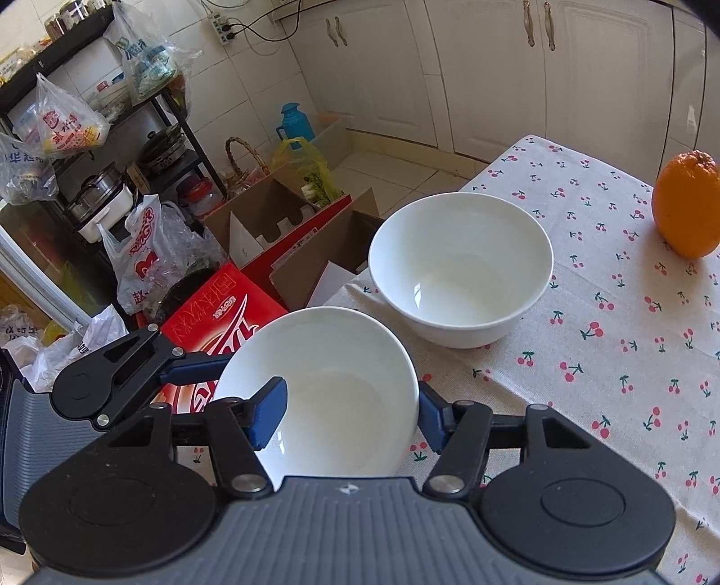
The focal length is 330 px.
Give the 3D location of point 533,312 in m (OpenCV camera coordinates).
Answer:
(0.127, 0.002, 0.206)

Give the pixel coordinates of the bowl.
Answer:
(341,383)

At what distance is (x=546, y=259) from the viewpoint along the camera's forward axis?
168 millimetres

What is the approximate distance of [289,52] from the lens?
50.40 inches

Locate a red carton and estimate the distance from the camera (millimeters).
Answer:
(216,310), 516 millimeters

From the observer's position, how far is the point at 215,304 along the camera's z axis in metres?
0.525

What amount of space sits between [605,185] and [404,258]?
246 mm

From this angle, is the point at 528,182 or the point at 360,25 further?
the point at 360,25

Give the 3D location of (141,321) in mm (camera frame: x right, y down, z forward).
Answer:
(-715, 43, 1002)

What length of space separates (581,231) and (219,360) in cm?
29.0

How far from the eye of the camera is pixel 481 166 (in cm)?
108.8

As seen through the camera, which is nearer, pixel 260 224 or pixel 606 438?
pixel 606 438

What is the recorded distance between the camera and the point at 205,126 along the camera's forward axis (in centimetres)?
127.5

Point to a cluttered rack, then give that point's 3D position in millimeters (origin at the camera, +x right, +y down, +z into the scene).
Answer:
(90, 149), at (-808, -501, 727)

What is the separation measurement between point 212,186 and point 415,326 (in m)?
1.264

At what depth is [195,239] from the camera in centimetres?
93.1

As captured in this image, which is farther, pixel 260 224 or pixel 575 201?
pixel 260 224

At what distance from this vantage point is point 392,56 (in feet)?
3.175

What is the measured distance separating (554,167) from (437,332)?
0.878 feet

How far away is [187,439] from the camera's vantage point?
0.084 meters
